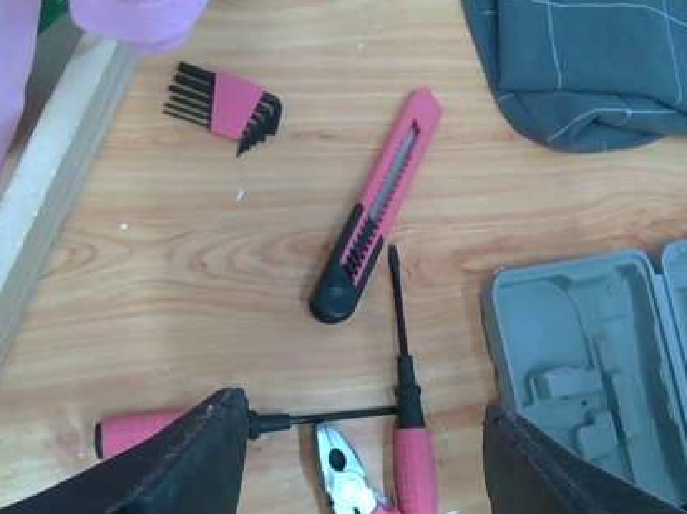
> Relative to the gripper, is the grey case located at <618, 353> positioned on the left or the right in this image?
right
> Out of reach or not: with a 30 cm straight-line reach from the fingertips, is the grey cloth located at <623, 35> out of reach? Answer yes or no.
yes
> Does the grey case located at <618, 353> need to move down or up in the image so that it reaches the grey cloth located at <623, 35>?
up
